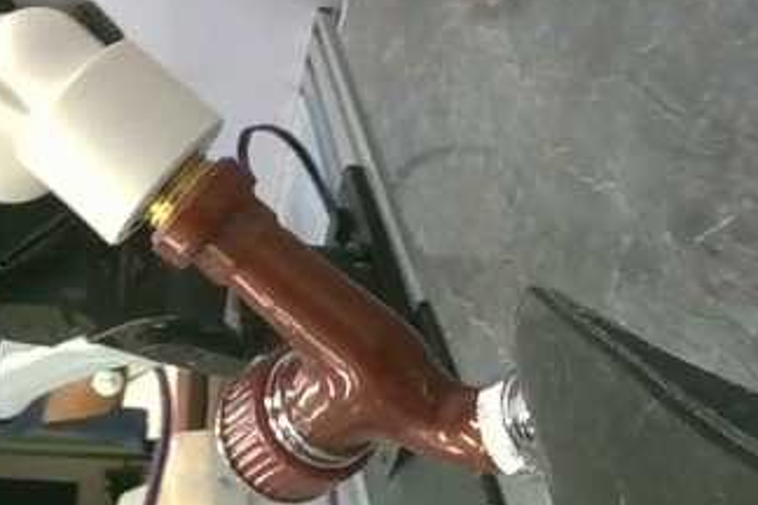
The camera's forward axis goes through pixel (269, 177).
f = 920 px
Q1. In cm, what are the coordinates of the white elbow fitting in a camera-aligned frame (x forward, y left, z up) whose origin is the gripper's fingertip point?
A1. (4.7, 4.5, 3.5)

Q2. Output the position of the glossy reddish-brown faucet minus the position of the fingertips, along camera axes x forward, y left, z up, in cm.
A2. (5.9, -1.0, -3.4)

